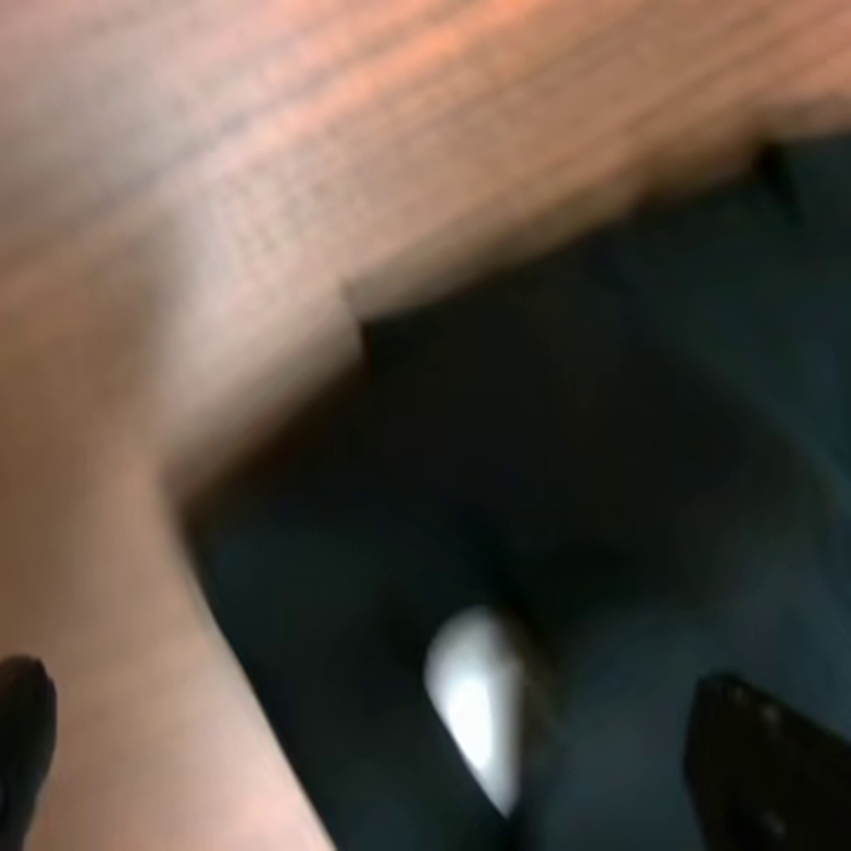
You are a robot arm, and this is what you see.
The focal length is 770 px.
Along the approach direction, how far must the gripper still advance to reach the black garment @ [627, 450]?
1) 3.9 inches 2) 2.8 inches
1

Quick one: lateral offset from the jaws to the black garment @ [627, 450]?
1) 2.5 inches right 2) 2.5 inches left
1

